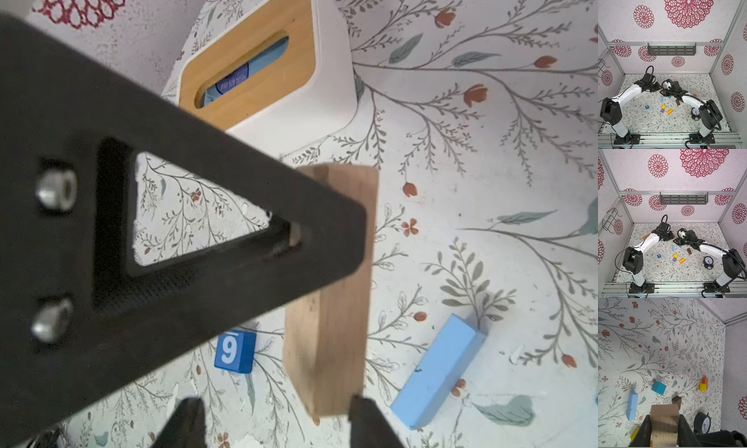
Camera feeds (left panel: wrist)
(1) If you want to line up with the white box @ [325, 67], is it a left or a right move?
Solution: right
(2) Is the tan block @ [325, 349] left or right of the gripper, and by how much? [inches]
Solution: 0.5 inches right
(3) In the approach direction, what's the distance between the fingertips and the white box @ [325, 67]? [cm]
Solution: approximately 23.6 centimeters
